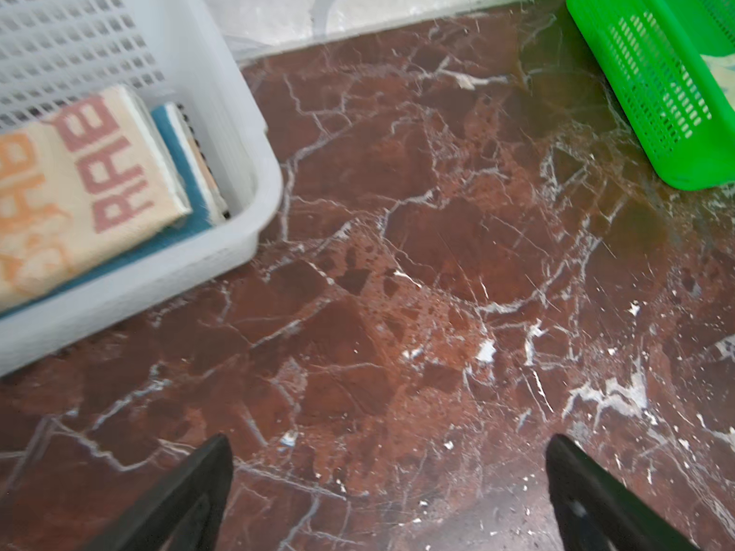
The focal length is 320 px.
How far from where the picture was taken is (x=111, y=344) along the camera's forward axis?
10.39 inches

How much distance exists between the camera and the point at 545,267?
29.9 centimetres

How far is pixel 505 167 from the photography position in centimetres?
33.3

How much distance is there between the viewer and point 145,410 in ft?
0.820

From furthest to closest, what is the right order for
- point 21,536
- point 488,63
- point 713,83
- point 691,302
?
point 488,63, point 691,302, point 713,83, point 21,536

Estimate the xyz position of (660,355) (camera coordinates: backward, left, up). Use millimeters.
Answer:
(-277, -273, -70)

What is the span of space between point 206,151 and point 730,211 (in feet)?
1.847

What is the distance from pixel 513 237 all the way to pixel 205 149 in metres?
0.306

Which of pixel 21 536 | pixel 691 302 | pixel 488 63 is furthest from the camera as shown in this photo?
pixel 488 63

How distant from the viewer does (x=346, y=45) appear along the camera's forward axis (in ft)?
1.232

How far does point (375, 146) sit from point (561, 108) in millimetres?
233

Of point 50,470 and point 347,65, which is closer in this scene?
point 50,470

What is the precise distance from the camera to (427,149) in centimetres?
33.5

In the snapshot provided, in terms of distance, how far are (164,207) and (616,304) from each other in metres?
0.401

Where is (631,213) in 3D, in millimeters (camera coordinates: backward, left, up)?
(-323, -285, 62)

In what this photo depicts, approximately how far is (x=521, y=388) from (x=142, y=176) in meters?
0.351

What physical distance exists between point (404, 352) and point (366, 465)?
8.5cm

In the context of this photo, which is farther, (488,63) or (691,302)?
(488,63)

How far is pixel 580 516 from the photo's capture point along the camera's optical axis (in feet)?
0.249

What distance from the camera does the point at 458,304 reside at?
0.932 ft

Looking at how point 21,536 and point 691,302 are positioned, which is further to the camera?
point 691,302

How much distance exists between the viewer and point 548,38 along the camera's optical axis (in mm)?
399

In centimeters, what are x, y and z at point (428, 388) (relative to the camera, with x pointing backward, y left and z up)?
(-26.1, -5.1, -8.8)
